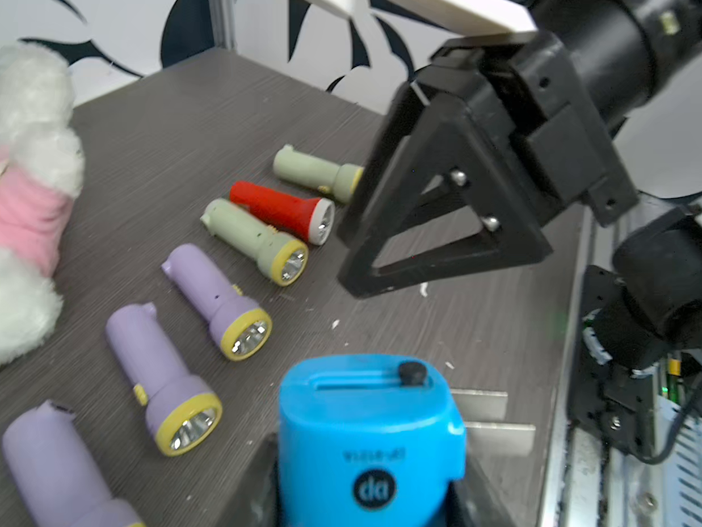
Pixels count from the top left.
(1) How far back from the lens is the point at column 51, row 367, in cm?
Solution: About 32.2 cm.
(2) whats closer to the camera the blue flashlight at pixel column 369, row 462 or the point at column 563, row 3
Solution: The blue flashlight at pixel column 369, row 462.
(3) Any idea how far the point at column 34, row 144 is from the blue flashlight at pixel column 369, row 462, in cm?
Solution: About 36.4 cm.
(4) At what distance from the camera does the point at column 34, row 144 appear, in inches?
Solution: About 11.8 in.
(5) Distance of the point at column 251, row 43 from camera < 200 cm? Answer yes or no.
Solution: Yes.
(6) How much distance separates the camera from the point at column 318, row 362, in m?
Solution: About 0.089 m.
